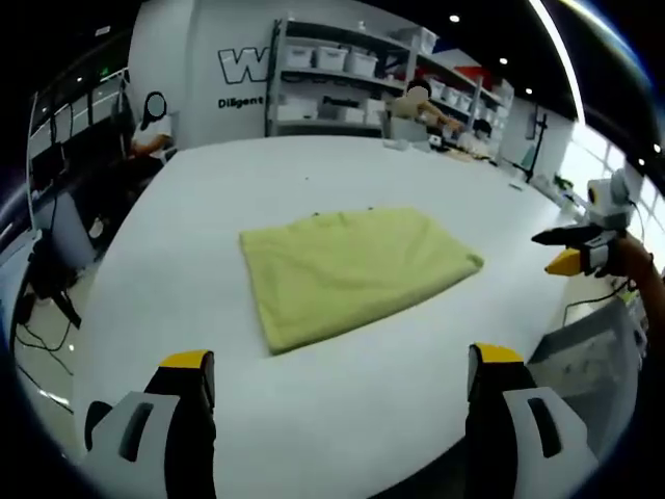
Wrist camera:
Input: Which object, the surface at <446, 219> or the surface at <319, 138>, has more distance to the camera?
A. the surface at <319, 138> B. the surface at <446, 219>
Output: A.
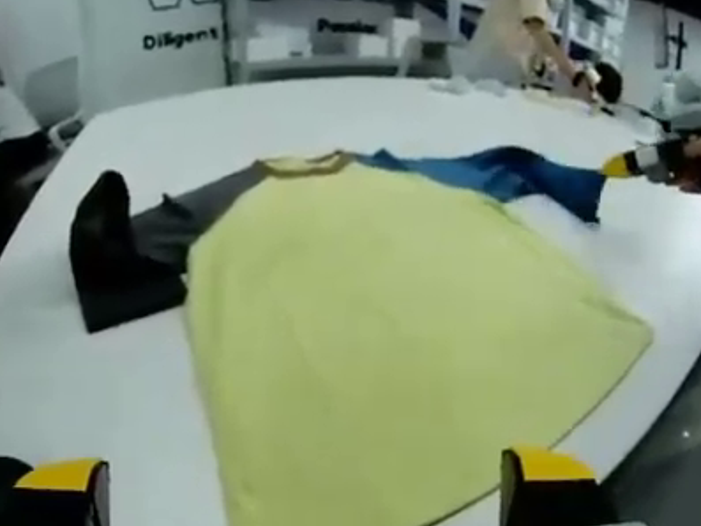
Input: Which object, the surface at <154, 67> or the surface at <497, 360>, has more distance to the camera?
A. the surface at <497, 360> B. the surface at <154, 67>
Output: B.
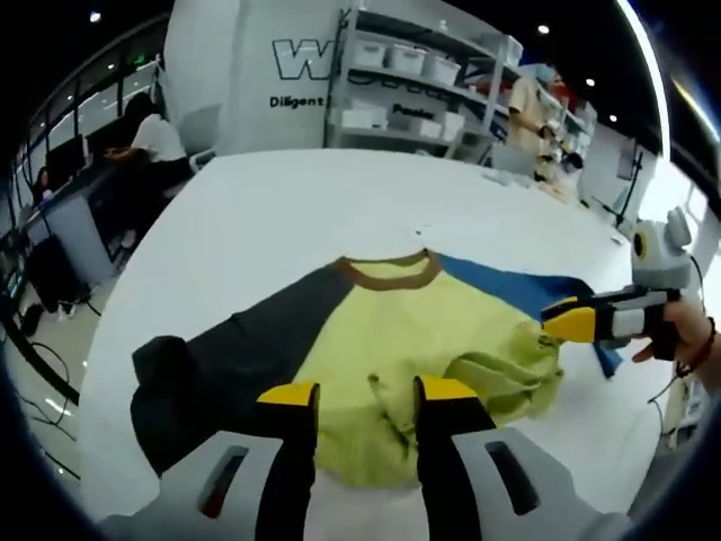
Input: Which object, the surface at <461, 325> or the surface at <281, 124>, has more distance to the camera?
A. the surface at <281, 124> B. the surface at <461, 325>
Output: A.
